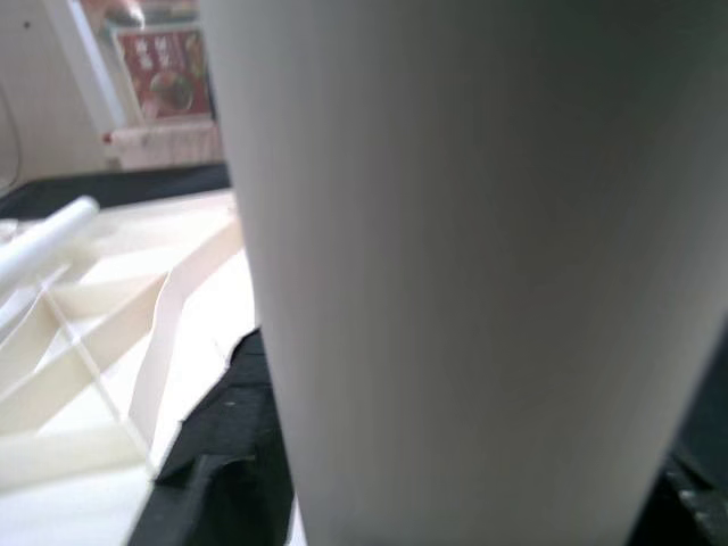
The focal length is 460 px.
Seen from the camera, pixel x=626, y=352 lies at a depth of 4.8 cm.
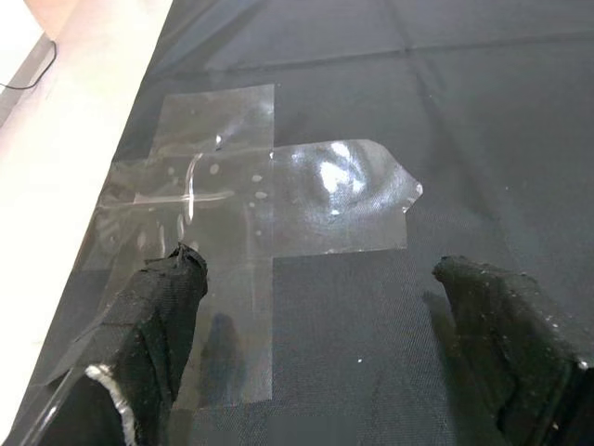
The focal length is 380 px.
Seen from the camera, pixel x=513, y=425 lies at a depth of 7.1 cm.
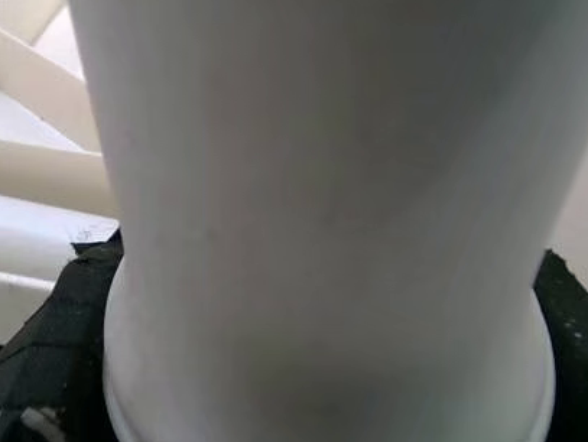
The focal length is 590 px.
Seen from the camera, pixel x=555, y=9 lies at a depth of 4.5 cm.
